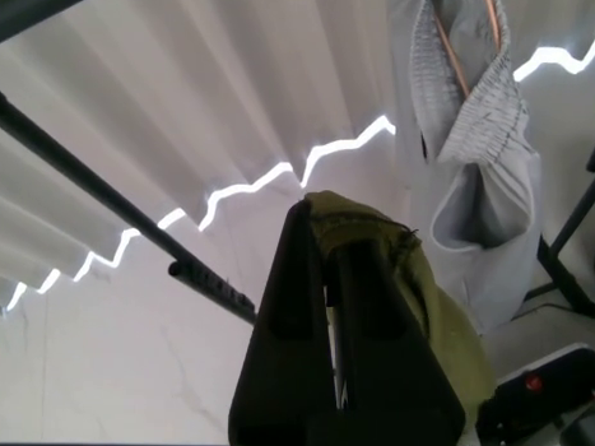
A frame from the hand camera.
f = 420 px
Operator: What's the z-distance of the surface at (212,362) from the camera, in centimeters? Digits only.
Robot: 130.1
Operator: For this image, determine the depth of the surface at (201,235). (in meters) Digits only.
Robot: 1.529
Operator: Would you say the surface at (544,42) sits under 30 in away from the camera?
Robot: No.
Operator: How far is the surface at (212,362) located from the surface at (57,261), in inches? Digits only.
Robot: 28.5
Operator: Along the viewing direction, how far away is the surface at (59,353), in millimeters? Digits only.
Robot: 1454
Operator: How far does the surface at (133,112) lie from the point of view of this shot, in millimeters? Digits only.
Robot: 1138
